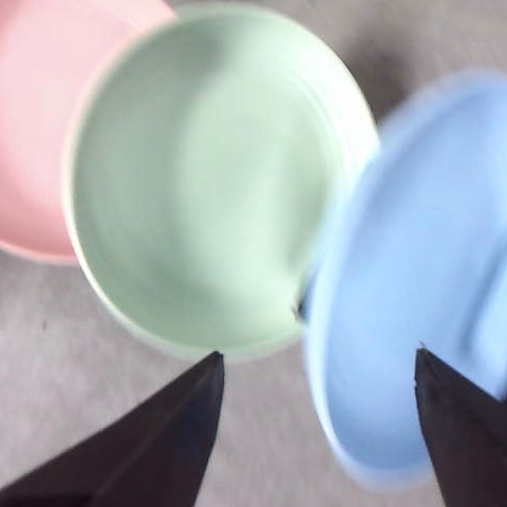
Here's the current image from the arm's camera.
Q: how far are the fingertips from the blue plate at pixel [440, 259]?
About 158 millimeters from the blue plate at pixel [440, 259].
Which way should I jog the tool to line it up with the pink plate at pixel [39, 50], left or right?
Hmm, left.
Robot, how far up or down in your own frame do you need to shift to line up with the pink plate at pixel [39, 50]?
You need 83 millimeters up.
Checking: how far is the pink plate at pixel [39, 50] from my camera right now?
About 342 millimeters.
